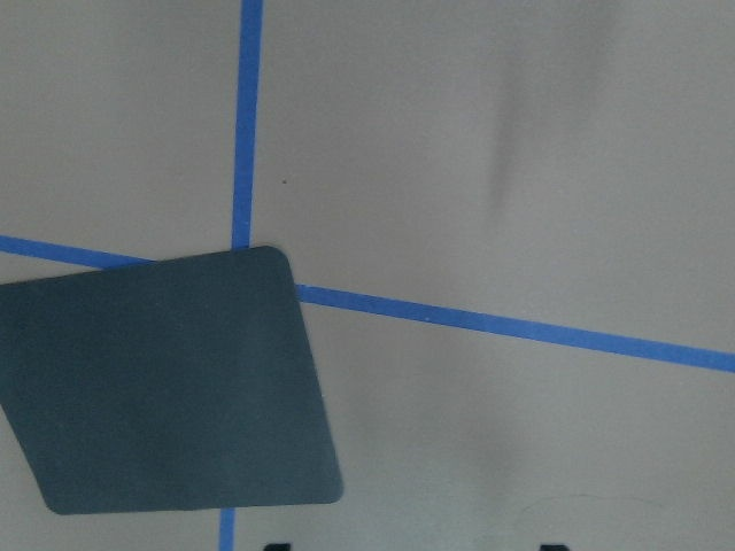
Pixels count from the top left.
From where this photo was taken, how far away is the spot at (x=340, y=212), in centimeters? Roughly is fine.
26 centimeters

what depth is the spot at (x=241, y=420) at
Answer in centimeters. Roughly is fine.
31 centimeters

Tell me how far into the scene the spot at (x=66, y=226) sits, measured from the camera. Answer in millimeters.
283 millimeters

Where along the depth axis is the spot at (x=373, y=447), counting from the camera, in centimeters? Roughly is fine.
30 centimeters

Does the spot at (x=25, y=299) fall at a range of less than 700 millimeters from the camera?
Yep

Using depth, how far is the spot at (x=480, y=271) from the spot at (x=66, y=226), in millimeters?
219 millimeters

